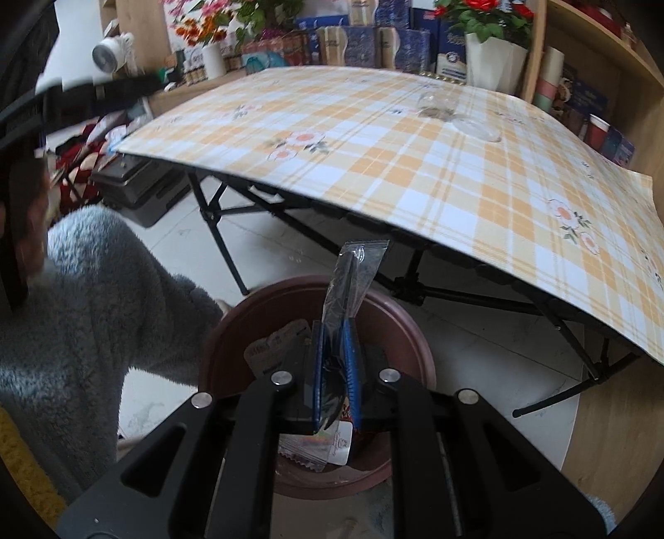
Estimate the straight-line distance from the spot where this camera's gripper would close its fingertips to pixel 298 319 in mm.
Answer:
241

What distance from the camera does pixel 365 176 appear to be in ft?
0.613

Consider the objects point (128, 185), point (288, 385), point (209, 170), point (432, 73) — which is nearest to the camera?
point (288, 385)

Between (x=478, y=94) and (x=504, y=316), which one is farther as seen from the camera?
(x=504, y=316)

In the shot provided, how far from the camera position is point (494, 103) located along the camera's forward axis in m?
0.372

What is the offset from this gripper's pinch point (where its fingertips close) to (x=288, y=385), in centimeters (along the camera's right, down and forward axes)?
(-1.4, 0.0, -5.8)

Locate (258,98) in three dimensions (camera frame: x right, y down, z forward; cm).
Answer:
(-12.8, -29.2, 36.3)

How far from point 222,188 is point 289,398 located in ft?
1.678

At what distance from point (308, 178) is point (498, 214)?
5.80 inches

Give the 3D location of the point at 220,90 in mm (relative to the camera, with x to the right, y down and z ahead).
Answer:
(-274, -432, 477)

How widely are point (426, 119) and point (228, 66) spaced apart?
51.64 inches

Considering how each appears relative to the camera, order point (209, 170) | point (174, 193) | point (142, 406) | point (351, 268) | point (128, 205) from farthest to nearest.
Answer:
point (174, 193)
point (128, 205)
point (142, 406)
point (209, 170)
point (351, 268)

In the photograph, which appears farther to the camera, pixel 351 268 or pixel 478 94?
pixel 478 94

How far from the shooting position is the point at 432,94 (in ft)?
1.179

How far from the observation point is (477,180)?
0.608ft

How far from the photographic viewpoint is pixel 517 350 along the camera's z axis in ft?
1.785

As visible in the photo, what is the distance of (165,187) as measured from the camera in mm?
927

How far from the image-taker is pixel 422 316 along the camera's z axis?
25.09 inches

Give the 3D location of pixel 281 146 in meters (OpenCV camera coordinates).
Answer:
(-0.049, -0.115, 0.227)

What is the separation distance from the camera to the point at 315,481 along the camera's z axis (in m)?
0.239

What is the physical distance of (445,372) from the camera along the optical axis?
0.539 meters

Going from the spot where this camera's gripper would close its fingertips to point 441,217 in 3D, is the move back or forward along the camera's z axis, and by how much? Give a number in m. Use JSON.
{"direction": "forward", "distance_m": 0.028}

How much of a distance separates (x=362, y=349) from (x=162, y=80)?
6.587 feet

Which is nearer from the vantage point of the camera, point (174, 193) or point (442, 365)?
point (442, 365)

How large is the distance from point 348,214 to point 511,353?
668 mm

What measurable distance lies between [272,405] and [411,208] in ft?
0.476

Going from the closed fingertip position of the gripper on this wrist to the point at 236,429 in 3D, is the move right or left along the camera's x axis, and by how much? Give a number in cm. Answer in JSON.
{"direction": "left", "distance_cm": 2.5}
